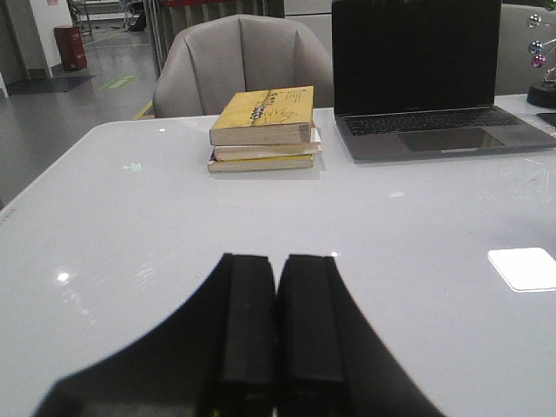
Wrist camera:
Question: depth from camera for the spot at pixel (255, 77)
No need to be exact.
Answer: 1.14 m

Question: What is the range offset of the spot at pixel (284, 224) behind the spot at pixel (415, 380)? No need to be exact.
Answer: 0.19 m

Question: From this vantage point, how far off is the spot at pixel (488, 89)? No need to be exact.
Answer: 0.80 m

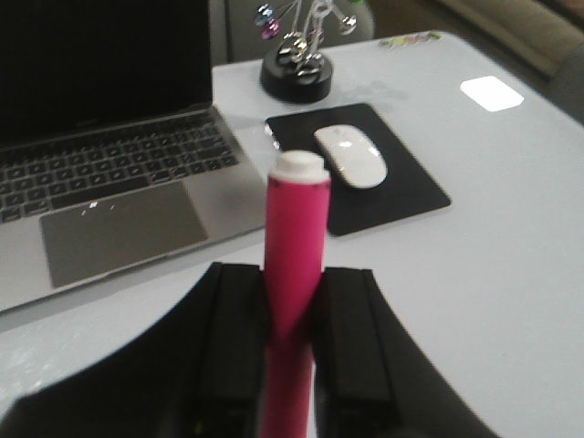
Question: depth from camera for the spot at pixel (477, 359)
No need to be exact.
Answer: 0.39 m

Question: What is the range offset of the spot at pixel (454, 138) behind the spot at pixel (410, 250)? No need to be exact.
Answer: 0.15 m

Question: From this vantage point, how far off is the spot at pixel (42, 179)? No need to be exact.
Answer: 0.46 m

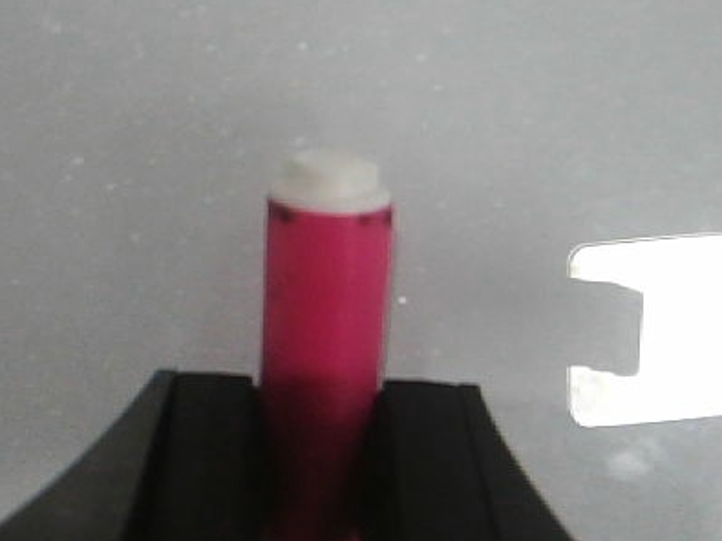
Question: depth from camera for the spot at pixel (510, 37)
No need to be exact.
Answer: 0.13 m

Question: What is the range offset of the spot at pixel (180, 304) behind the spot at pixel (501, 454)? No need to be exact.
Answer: 0.04 m

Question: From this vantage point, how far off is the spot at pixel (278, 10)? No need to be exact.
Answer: 0.13 m

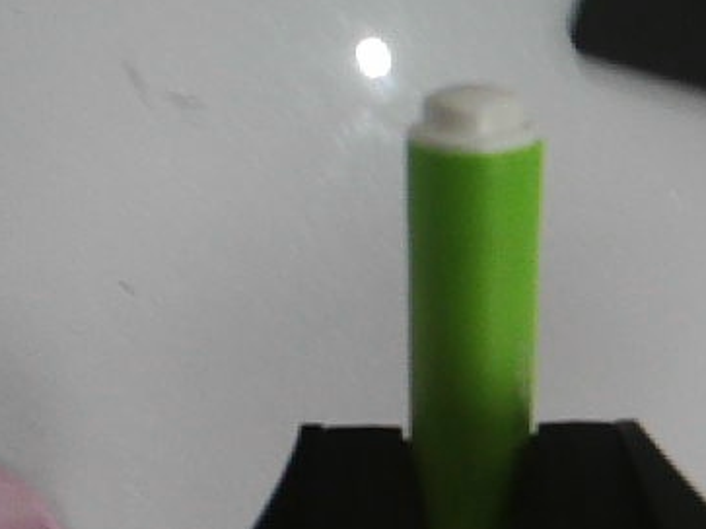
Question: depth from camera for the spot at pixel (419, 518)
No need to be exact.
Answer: 0.11 m

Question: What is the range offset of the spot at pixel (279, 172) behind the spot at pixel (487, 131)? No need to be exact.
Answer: 0.24 m

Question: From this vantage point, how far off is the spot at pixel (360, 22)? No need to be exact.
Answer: 0.35 m

